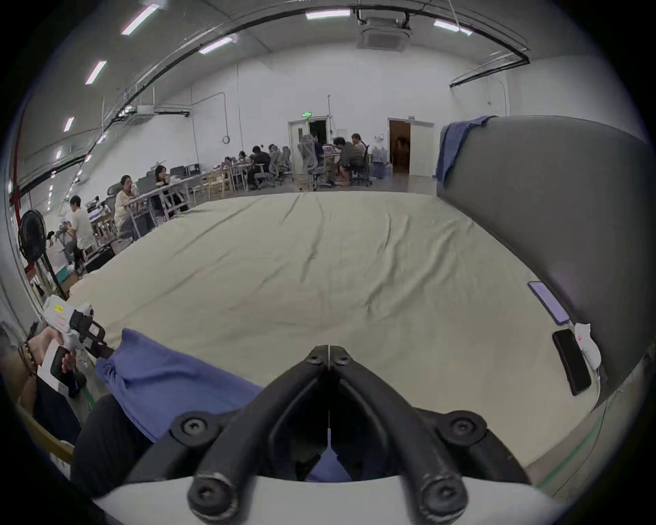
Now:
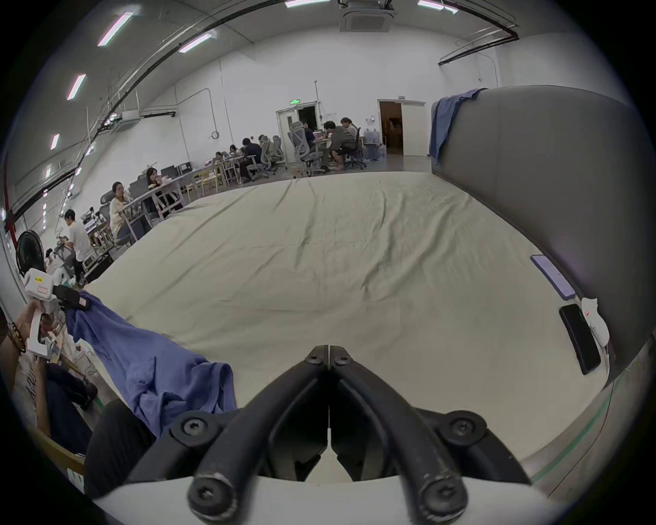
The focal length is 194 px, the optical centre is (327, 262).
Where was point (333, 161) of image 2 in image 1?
[339, 176]
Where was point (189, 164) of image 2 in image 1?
[197, 166]
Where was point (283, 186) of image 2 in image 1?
[291, 198]
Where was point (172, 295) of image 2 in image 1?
[175, 296]
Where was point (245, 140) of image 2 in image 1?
[255, 148]
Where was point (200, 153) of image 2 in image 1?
[209, 156]
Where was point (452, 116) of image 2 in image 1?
[460, 142]
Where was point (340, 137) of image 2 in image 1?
[349, 154]
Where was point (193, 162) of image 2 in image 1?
[201, 164]
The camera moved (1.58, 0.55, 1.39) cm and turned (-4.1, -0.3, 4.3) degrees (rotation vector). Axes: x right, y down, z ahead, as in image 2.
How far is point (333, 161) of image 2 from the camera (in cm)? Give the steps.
In image 1: (339, 176)
Lens distortion: too large to triangulate
Depth ≈ 402.1 cm
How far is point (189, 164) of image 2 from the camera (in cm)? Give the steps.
In image 1: (197, 166)
Lens distortion: too large to triangulate
Depth ≈ 627.5 cm
